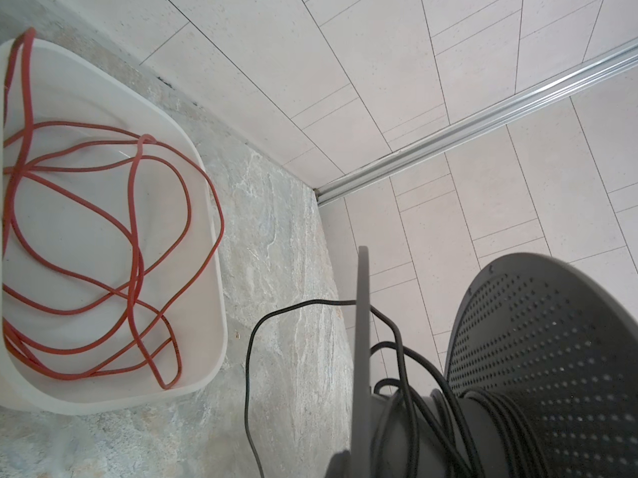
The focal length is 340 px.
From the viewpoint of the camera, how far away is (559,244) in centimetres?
62.1

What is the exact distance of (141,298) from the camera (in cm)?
32.4

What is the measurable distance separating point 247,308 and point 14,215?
0.816ft

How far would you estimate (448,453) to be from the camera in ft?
0.323

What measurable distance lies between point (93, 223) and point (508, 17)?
0.597 metres

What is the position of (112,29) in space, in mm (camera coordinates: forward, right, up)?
(432, -229, 217)

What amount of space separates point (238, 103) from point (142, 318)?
14.34 inches

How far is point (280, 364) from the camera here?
47.4cm

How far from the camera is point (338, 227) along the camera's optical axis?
83.9 centimetres

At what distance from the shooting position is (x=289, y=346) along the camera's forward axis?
1.677 feet

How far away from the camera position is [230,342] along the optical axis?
407 mm

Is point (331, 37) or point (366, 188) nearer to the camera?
point (331, 37)

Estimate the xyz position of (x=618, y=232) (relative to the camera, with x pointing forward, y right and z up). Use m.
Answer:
(0.582, 0.563, 0.010)

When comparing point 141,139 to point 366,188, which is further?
point 366,188

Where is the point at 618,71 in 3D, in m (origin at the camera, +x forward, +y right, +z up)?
(0.622, 0.572, 0.296)

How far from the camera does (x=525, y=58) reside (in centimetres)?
59.4

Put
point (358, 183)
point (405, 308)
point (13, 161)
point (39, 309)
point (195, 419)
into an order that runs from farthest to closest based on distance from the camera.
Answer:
point (358, 183) → point (405, 308) → point (195, 419) → point (13, 161) → point (39, 309)

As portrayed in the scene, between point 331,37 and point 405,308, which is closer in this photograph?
point 331,37

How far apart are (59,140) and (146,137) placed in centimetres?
6.9

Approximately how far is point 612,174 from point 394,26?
491 millimetres

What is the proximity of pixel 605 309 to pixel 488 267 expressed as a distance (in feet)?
0.250

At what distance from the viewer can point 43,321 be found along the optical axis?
25.5 centimetres

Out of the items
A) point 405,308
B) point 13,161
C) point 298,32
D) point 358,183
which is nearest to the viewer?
point 13,161
